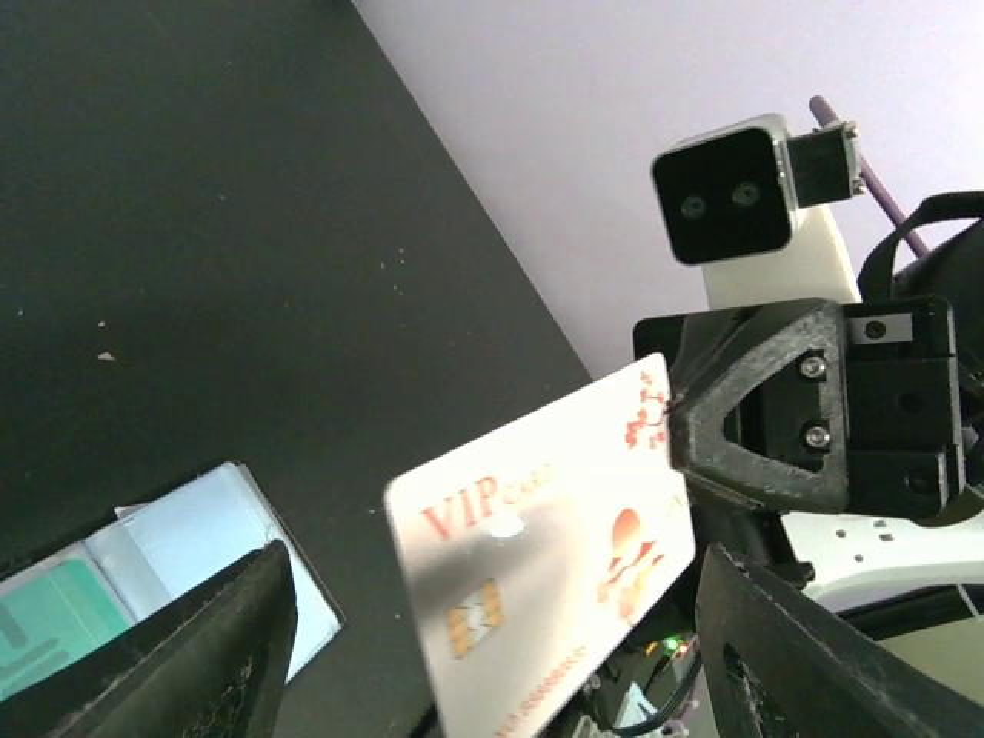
**To slide the teal card seen at <59, 615> horizontally in the image until it touches the pale credit card seen at <541, 537>, which way does the teal card seen at <59, 615> move, left or right?**
Right.

**With x increasing toward the image's left edge, which of the teal card seen at <59, 615> or the pale credit card seen at <541, 537> has the larger x?**
The teal card.

